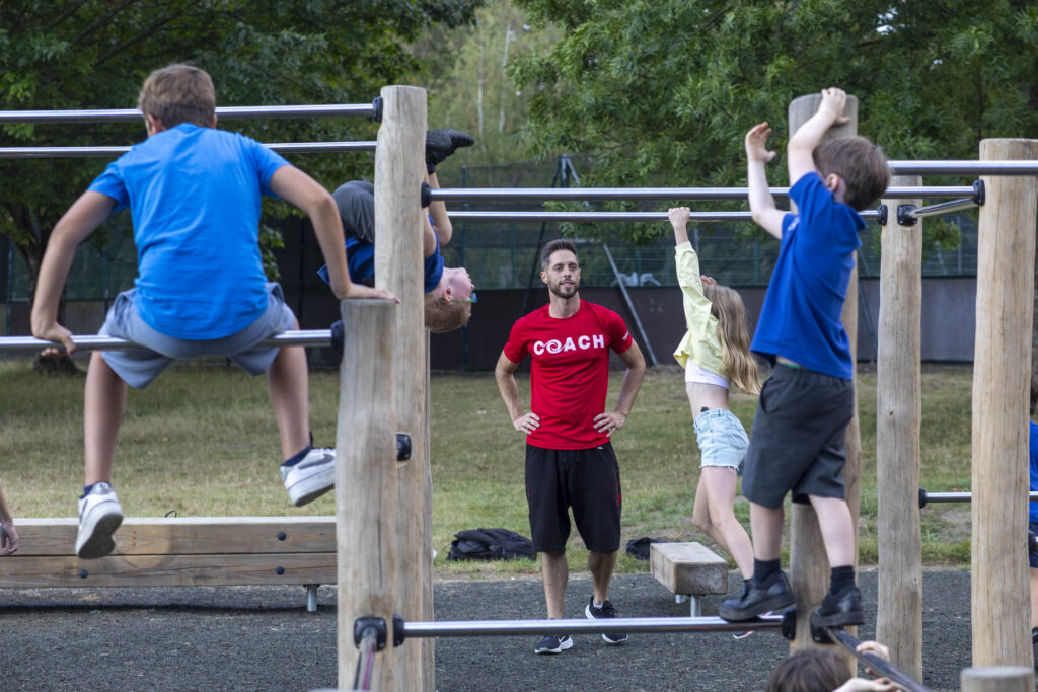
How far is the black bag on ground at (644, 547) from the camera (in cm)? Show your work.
Edge pixels: (627, 541), (664, 541)
Actual span ≈ 24.9 cm
Span in the image = 664 − 627 = 37 px
Focal length ≈ 2260 px
Depth = focal length × actual span ÷ span in the image = 2260 × 24.9 ÷ 37 = 1520.9 cm
